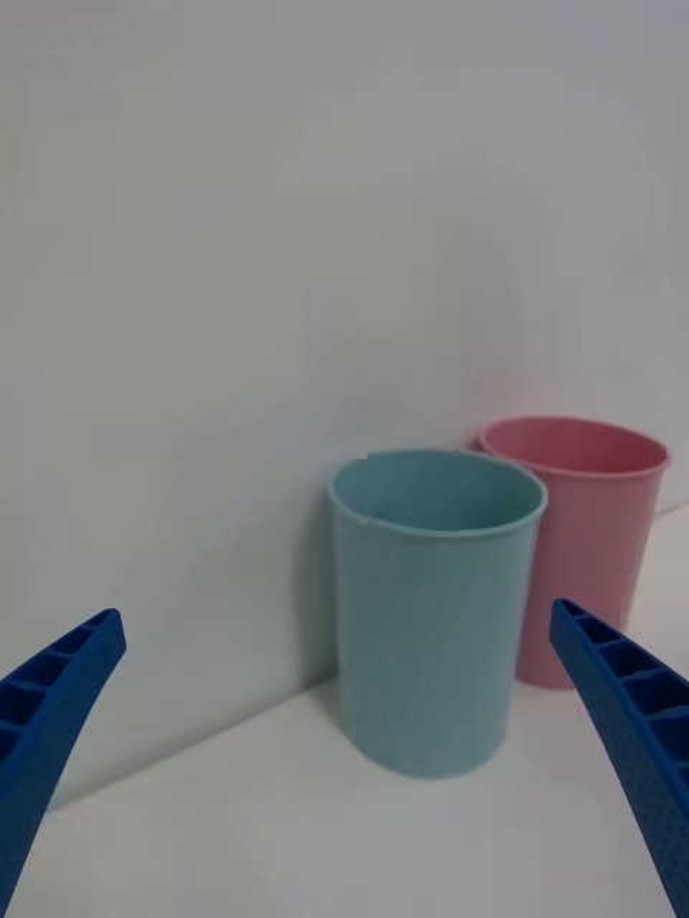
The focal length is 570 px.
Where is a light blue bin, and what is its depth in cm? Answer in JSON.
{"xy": [431, 578], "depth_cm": 37.4}
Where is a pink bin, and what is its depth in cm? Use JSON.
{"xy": [594, 531], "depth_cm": 46.5}
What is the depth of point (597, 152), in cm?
54.2
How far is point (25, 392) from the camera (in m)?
0.342
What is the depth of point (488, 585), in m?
0.383
